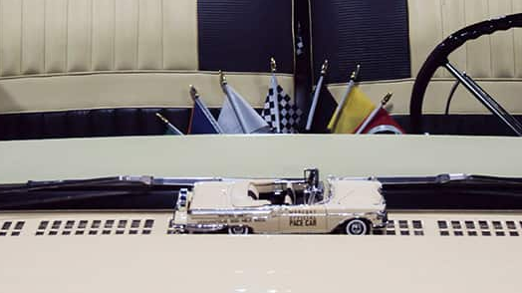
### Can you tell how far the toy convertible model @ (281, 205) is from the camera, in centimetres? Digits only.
191.4

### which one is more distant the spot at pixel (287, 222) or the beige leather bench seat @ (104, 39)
beige leather bench seat @ (104, 39)

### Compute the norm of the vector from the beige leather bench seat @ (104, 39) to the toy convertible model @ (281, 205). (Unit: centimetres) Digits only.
92.3

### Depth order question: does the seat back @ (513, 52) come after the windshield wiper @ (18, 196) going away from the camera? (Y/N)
Y.

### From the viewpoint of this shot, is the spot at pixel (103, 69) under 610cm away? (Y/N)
Y.

